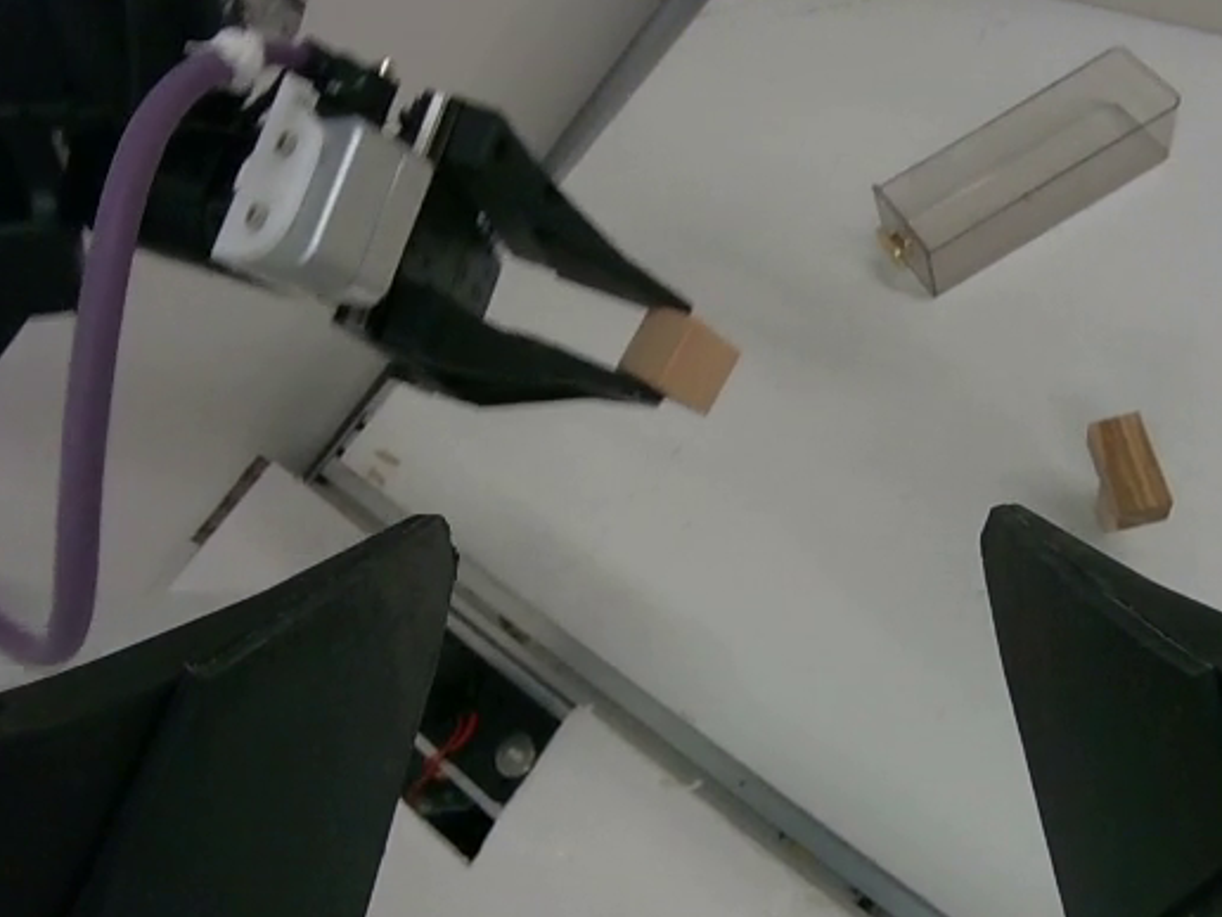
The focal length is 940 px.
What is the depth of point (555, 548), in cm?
73.9
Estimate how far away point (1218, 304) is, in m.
0.677
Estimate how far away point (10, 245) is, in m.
0.281
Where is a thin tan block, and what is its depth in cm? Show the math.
Location: (678, 354)
Opposite edges: (639, 332), (724, 383)
Size in pixels = √((724 − 639)² + (383 − 332)²) = 99 px
Physical size ≈ 3.9 cm
Distance from the camera = focal length × physical size / size in pixels = 940 × 3.9 / 99 = 37.0 cm
